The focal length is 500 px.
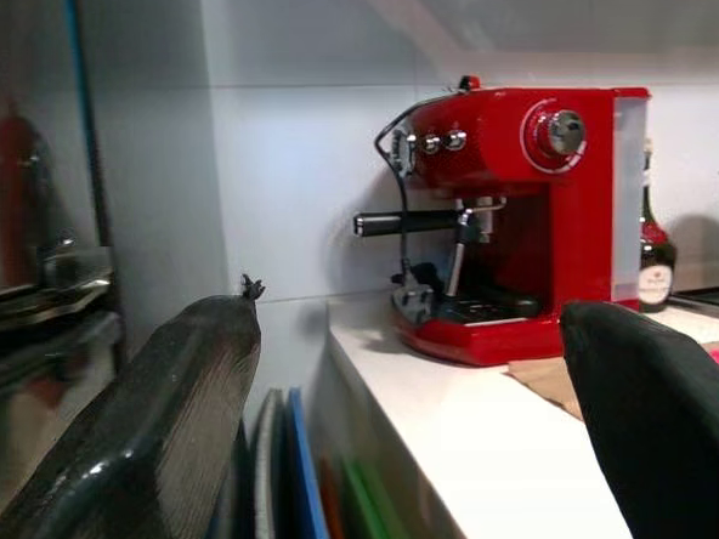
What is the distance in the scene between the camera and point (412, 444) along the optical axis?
347mm

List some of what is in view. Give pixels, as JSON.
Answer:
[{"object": "glossy red espresso machine", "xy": [513, 216]}]

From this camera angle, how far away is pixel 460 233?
1.668ft

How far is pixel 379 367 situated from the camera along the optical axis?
0.52 meters

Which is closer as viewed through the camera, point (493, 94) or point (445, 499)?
point (445, 499)

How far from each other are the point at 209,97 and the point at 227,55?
6.0cm

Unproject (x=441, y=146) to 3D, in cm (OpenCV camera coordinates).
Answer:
(8.3, -12.5, 50.1)

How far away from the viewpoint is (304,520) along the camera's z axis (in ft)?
1.40

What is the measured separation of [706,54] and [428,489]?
0.90 m

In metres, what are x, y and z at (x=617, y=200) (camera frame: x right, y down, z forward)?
(0.274, -0.073, 0.519)

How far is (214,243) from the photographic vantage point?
2.107 ft

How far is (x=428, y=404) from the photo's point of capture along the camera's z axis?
417 millimetres

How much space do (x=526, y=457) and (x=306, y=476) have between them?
0.23 metres

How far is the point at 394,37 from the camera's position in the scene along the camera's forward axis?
2.248ft

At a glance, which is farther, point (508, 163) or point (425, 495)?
point (508, 163)

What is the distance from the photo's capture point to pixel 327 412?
0.71 metres

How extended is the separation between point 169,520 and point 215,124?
62.5cm

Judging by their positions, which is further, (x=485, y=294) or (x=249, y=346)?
(x=485, y=294)
